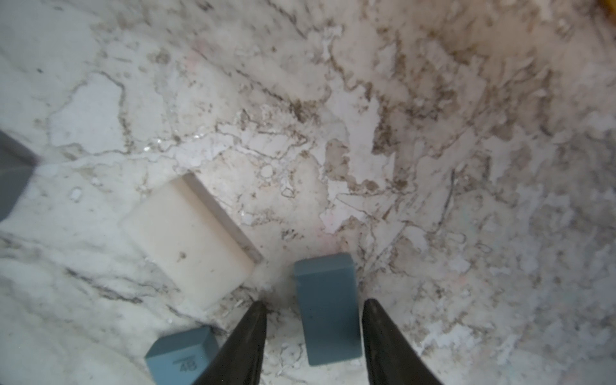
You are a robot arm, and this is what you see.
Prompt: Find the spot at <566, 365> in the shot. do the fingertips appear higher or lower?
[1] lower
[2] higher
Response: 2

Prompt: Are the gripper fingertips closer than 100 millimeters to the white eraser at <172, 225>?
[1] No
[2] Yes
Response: 2

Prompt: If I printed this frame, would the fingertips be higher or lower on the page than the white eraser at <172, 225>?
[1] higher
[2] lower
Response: 2

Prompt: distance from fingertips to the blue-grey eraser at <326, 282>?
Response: 0.020 meters

